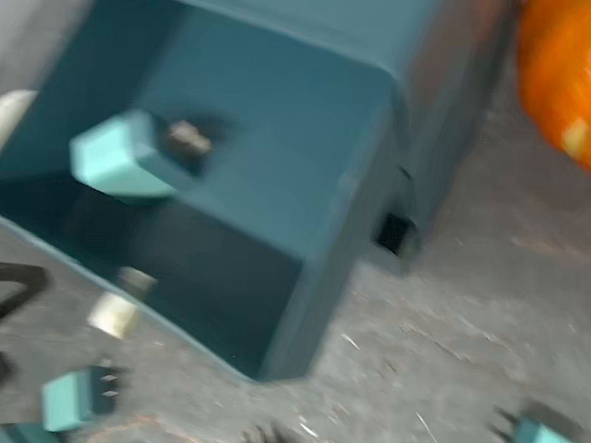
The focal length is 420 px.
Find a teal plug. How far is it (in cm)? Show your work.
Location: (80, 394)
Edges: (71, 371), (85, 422)
Span in the image = sqrt((85 - 71)**2 + (422 - 371)**2) = 53 px
Real span ~ 4.3 cm
Distance from the camera = focal length * real span / span in the image = 420 * 4.3 / 53 = 34.1 cm
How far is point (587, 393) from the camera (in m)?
0.32
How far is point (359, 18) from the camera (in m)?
0.18
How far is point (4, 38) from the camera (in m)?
0.61
